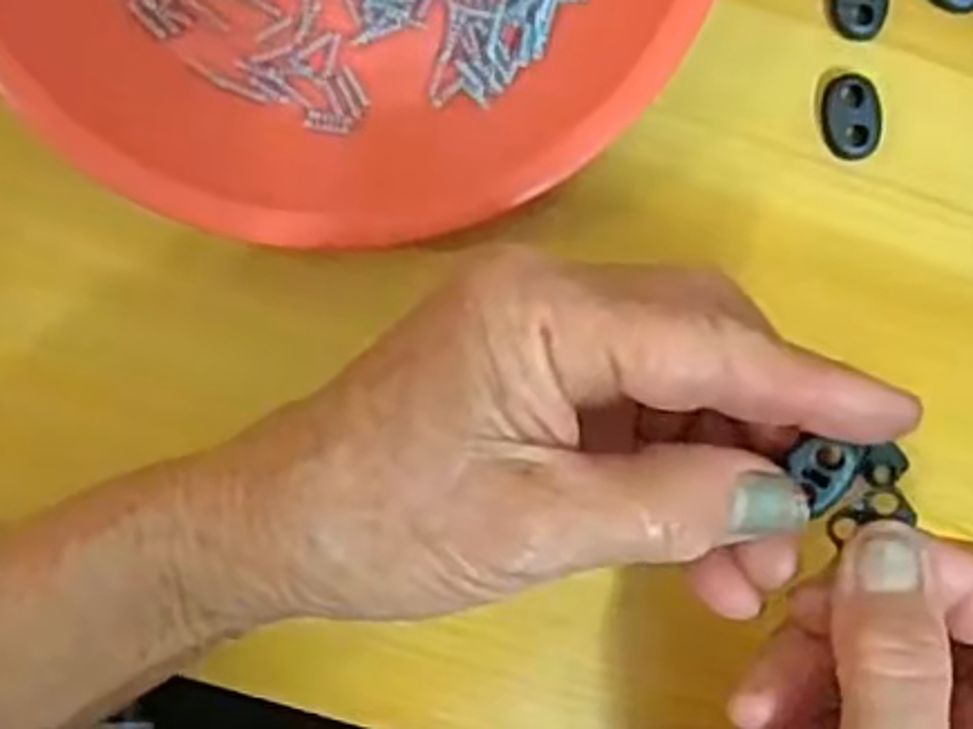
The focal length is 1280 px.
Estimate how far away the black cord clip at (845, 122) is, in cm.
33.9
